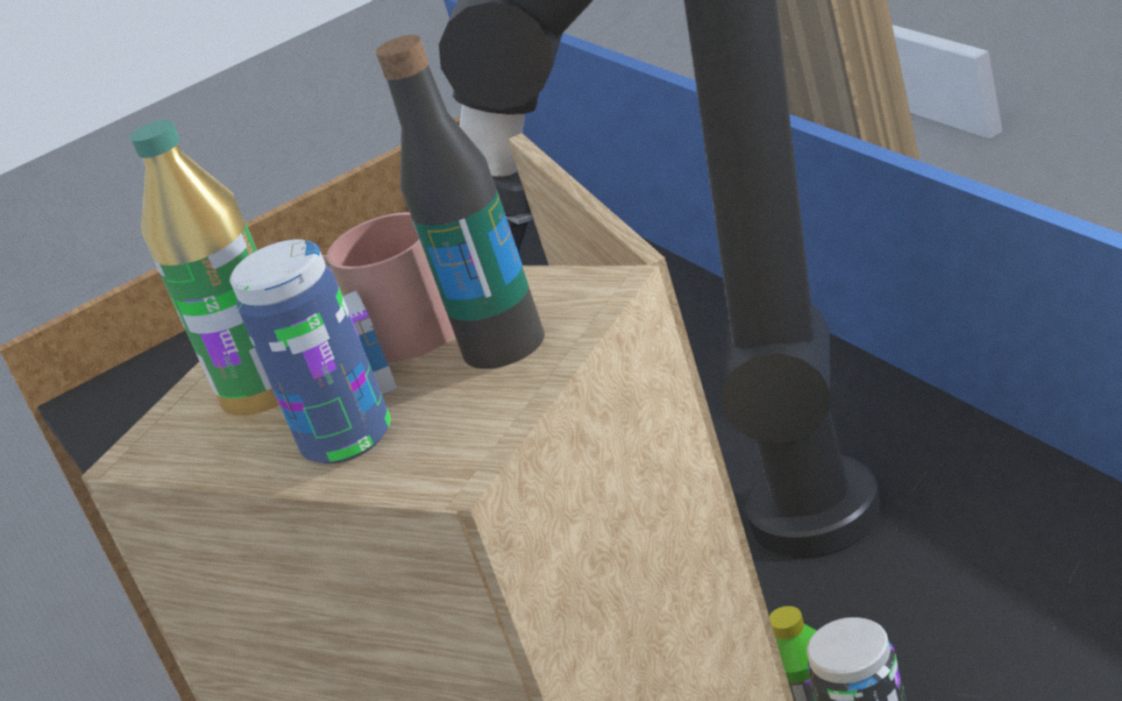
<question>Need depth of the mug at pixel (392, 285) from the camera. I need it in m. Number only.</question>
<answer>1.25</answer>
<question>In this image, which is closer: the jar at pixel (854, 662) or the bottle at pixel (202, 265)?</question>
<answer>bottle</answer>
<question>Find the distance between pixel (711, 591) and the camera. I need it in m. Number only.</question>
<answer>1.38</answer>
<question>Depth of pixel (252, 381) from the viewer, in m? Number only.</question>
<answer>1.26</answer>
